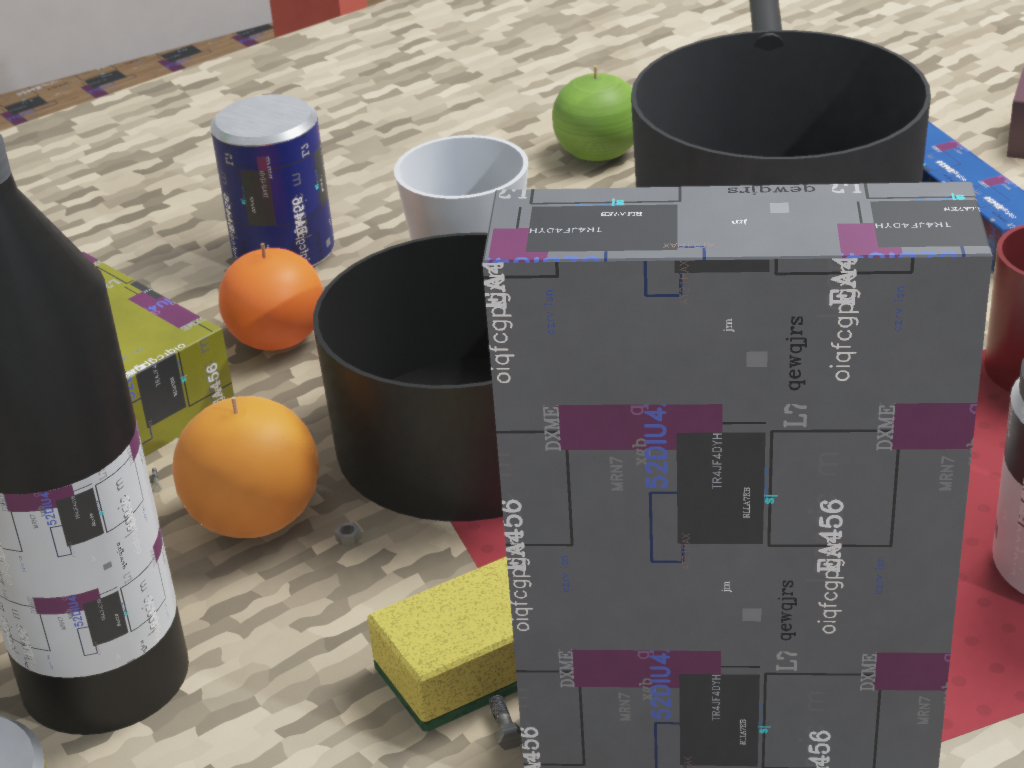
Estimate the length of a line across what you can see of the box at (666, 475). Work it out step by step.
Actual size ≈ 19.2 cm
Edges: (500, 475), (969, 475)
Size in the image = 969 - 500 = 469 px
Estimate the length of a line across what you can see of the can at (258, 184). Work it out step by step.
Actual size ≈ 7.2 cm
Edges: (221, 190), (325, 176)
Size in the image = √((325 - 221)² + (190 - 176)²) = 105 px
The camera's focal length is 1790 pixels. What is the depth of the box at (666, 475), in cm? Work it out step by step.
Distance from the camera = focal length × actual size / size in the image = 1790 × 19.2 / 469 = 73.3 cm
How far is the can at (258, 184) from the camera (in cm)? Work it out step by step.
Distance from the camera = focal length × actual size / size in the image = 1790 × 7.2 / 105 = 122.7 cm
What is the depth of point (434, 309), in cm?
113.5
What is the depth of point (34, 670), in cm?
88.7
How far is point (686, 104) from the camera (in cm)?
129.7
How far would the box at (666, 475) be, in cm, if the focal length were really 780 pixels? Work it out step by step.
Distance from the camera = focal length × actual size / size in the image = 780 × 19.2 / 469 = 31.9 cm
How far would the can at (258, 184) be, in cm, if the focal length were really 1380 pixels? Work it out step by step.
Distance from the camera = focal length × actual size / size in the image = 1380 × 7.2 / 105 = 94.6 cm
